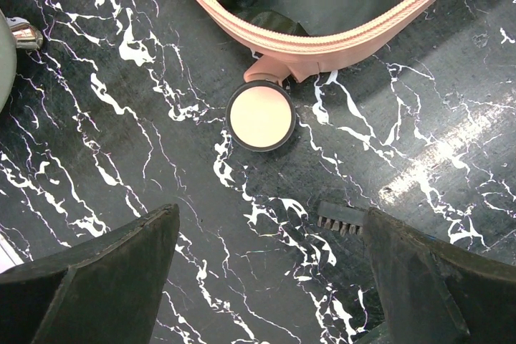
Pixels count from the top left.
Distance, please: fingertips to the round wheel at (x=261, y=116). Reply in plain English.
Distance from the fingertips to the round wheel at (x=261, y=116): 10.6 cm.
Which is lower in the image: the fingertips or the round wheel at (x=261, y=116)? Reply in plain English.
The fingertips are lower in the image.
